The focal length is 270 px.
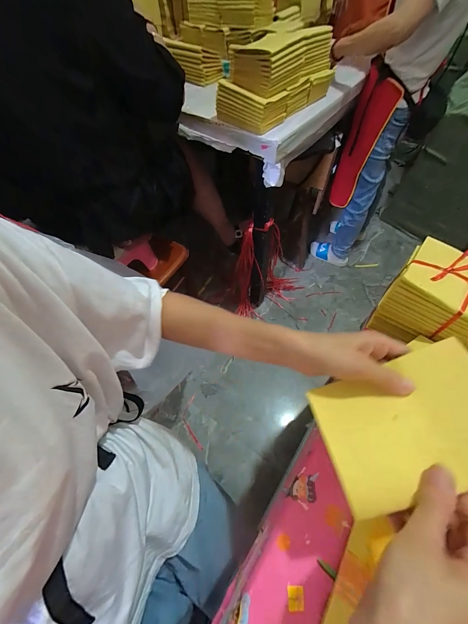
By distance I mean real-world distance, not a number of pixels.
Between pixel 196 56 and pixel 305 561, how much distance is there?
127.5cm

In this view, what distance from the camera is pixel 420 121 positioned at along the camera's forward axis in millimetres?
833

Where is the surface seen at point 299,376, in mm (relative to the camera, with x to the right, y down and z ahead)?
(298, 287, 1179)

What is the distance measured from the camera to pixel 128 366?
1.200 feet

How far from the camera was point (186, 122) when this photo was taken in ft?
2.551

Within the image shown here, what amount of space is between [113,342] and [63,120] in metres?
0.568

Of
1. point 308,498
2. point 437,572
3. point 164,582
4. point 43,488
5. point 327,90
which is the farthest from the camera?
point 327,90

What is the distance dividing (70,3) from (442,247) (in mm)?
731

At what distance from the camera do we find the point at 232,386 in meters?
1.181

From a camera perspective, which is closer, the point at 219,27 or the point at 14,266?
the point at 14,266

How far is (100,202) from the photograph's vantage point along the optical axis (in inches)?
28.20

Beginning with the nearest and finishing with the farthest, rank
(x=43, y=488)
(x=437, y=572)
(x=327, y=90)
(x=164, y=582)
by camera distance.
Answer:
(x=437, y=572)
(x=43, y=488)
(x=164, y=582)
(x=327, y=90)

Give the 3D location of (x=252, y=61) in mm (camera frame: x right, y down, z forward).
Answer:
(47, -591, 605)

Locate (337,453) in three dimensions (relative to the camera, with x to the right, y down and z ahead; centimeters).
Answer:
(10.0, 13.5, 25.3)

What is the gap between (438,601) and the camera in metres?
0.164

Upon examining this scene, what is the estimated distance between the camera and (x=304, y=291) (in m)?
1.422

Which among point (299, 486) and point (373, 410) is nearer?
point (373, 410)

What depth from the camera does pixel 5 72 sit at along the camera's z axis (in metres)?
0.523

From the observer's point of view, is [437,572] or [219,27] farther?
[219,27]

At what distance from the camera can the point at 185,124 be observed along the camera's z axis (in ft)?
2.577

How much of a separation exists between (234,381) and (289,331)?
0.953 m

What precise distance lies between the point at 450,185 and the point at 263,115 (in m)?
1.211

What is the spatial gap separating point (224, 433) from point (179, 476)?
63.4 cm
